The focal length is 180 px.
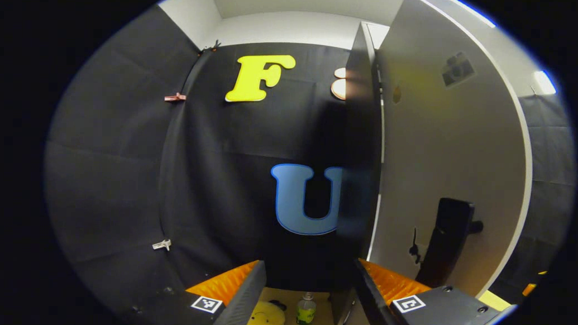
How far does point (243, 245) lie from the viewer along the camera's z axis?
61.3 cm

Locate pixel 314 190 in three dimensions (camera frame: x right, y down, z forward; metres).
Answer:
(0.090, 0.110, 0.614)

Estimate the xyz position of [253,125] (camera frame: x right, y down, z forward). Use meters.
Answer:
(-0.141, -0.163, 0.675)

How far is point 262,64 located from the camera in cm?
72.1

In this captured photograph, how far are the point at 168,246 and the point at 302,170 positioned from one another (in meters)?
0.68

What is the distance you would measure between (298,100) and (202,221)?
673 millimetres

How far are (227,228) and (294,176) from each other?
0.35 m

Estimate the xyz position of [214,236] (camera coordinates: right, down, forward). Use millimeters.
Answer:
(-311, 330, 623)

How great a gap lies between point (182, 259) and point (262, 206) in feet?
1.60

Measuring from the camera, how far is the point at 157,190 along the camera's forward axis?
0.55 meters

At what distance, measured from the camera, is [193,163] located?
64.6 centimetres

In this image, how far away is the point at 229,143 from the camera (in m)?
0.67

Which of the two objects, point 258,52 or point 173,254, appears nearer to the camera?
point 173,254

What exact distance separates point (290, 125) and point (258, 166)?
20.8 cm

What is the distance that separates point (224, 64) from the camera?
2.361 ft

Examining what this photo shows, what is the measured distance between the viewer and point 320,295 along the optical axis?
22.07 inches

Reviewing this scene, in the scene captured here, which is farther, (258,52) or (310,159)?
(258,52)

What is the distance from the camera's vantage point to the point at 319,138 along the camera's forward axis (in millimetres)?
642

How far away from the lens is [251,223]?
2.043ft

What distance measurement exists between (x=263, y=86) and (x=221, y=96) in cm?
19.1
